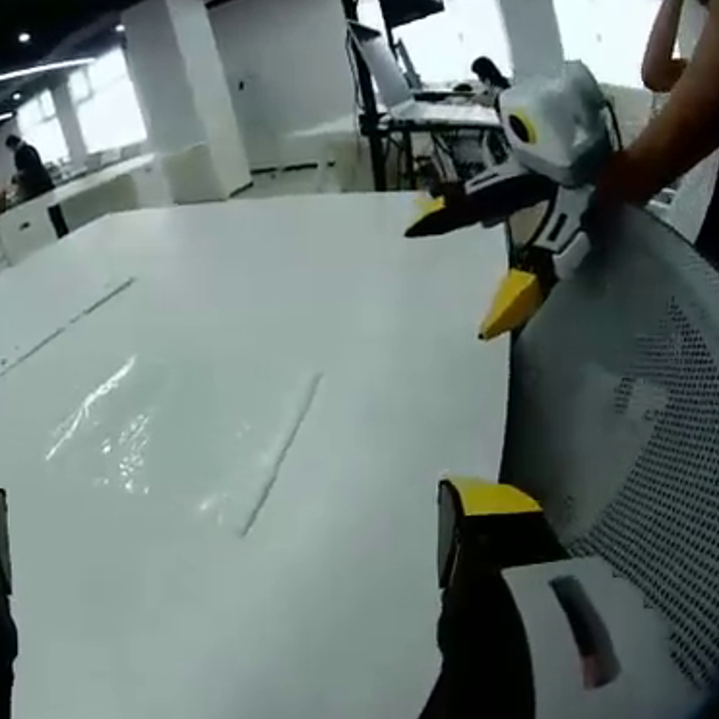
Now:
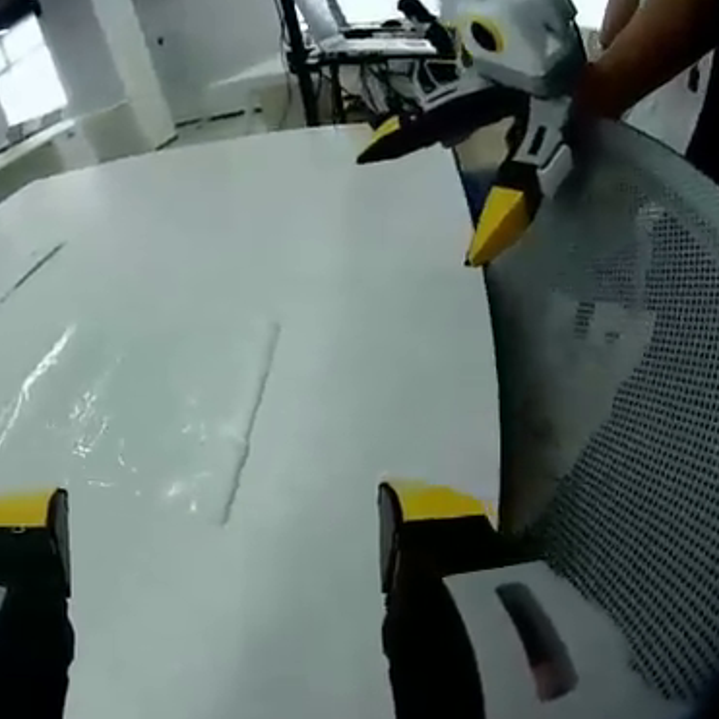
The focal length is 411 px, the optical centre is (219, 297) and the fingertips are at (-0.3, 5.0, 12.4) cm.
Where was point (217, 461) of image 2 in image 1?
[247, 483]
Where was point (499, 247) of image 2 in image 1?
[510, 323]
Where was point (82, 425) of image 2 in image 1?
[132, 442]
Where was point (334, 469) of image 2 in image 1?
[358, 500]
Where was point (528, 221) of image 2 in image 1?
[541, 301]
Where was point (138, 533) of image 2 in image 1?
[167, 538]
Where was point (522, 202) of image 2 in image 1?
[534, 284]
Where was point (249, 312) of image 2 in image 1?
[295, 362]
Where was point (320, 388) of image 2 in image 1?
[349, 433]
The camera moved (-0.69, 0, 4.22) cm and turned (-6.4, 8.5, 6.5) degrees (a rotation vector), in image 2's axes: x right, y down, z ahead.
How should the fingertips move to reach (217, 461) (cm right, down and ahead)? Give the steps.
Match in image 1: (247, 483)
Lens distortion: too large to triangulate
Depth by eye: about 24.3 cm
Right of the camera: about -0.1 cm
Down from the camera: about 10.2 cm
From the fingertips = (right, down, depth) - fingertips = (-0.1, 10.2, 24.3) - (-0.3, 5.0, 12.4) = (0.2, 5.2, 11.9) cm
Between the fingers? no
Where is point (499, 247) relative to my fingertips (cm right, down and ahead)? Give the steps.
Match in image 1: (510, 323)
Lens distortion: too large to triangulate
Depth by eye: about 18.7 cm
Right of the camera: about 15.4 cm
Down from the camera: about -2.8 cm
From the fingertips = (right, down, depth) - fingertips = (15.4, -2.8, 18.7) - (-0.3, 5.0, 12.4) = (15.7, -7.8, 6.3) cm
Between the fingers? no
